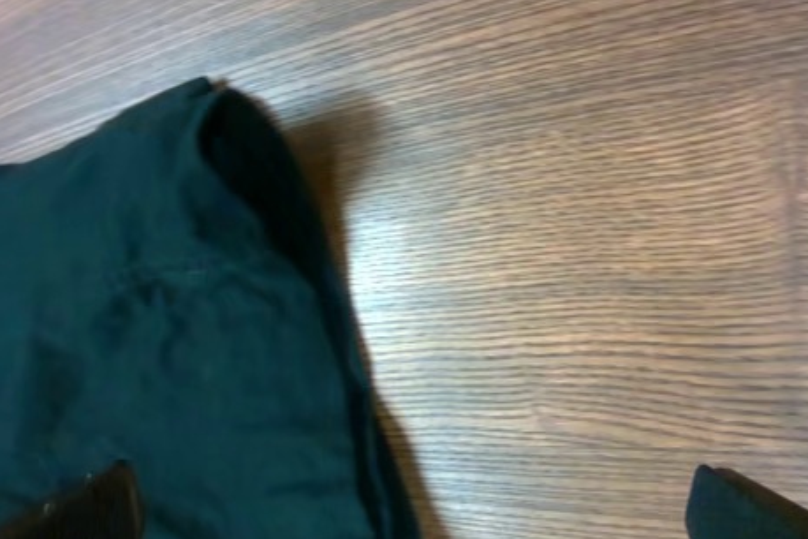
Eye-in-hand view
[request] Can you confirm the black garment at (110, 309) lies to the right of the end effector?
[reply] Nope.
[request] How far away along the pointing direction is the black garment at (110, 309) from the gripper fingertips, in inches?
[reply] 5.8 inches.
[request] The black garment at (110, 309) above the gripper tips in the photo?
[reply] Yep.
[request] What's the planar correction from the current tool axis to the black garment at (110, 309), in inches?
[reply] Left: 5.5 inches, then down: 1.7 inches.
